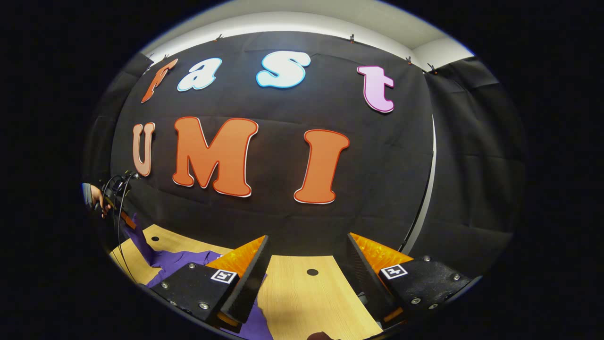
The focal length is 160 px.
From the camera's viewpoint, the closer of point x=414, y=233 and point x=356, y=80 is point x=356, y=80.
Along the optical axis, point x=251, y=228 lies beyond point x=263, y=170 by 8.0 cm.
The distance from the camera to point x=308, y=126 is 48.5 cm.
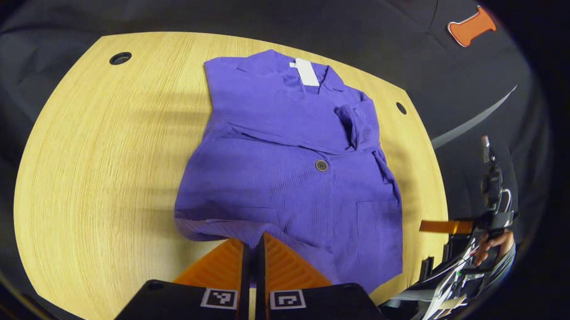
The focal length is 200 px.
From the camera's viewpoint, the closer of point x=290, y=299 and the wooden table near x=102, y=166 is point x=290, y=299.
Along the optical axis, point x=264, y=29 lies beyond point x=233, y=224 by 26.9 cm.
The distance from the camera to point x=177, y=89 is 31.5 cm.
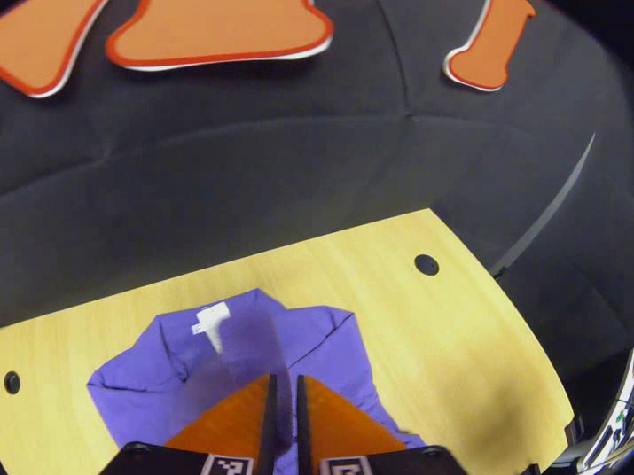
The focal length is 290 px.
From the camera's viewpoint, the closer of point x=424, y=293 and the purple shirt near x=142, y=387 is the purple shirt near x=142, y=387.
Along the optical axis, the table near x=470, y=343 lies beyond point x=285, y=102 by 19.1 cm.
The distance from the camera to point x=234, y=400 is 10.4 cm.
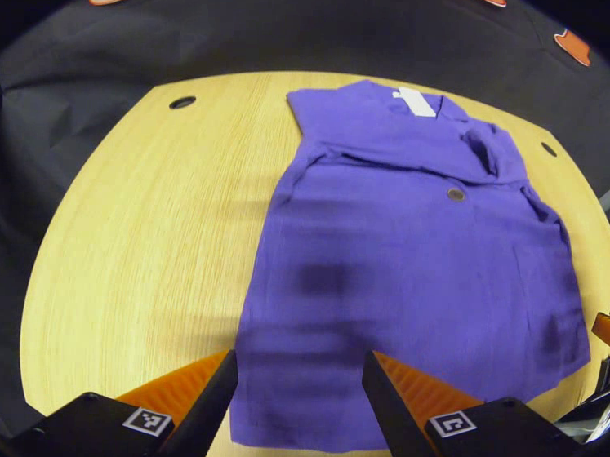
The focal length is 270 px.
From the camera's viewpoint, the closer of point x=475, y=218 and point x=476, y=288 is point x=476, y=288.
The distance from the camera to the wooden table near x=135, y=243 is 25.7 cm.
